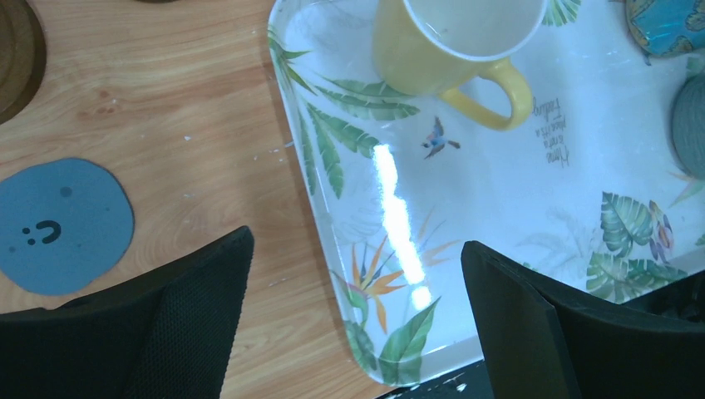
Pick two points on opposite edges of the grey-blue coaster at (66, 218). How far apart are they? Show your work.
Physical size ~ 8.8 cm
Opposite edges: (66, 159), (66, 293)
Apparent size = 293 - 159 = 134 px
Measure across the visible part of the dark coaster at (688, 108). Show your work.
Physical size ~ 8.3 cm
Opposite edges: (688, 81), (688, 171)
Apparent size = 171 - 81 = 90 px
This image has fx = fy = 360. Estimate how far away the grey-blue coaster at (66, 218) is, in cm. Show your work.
Distance from the camera = focal length * physical size / apparent size = 360 * 8.8 / 134 = 23.6 cm
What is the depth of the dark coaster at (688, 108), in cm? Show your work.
Distance from the camera = focal length * physical size / apparent size = 360 * 8.3 / 90 = 33.2 cm
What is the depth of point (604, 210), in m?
0.317
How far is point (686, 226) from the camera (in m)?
0.340
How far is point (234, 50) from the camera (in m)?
0.253
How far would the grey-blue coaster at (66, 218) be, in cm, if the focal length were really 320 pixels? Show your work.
Distance from the camera = focal length * physical size / apparent size = 320 * 8.8 / 134 = 21.0 cm
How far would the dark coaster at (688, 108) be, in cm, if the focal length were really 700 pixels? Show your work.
Distance from the camera = focal length * physical size / apparent size = 700 * 8.3 / 90 = 64.6 cm
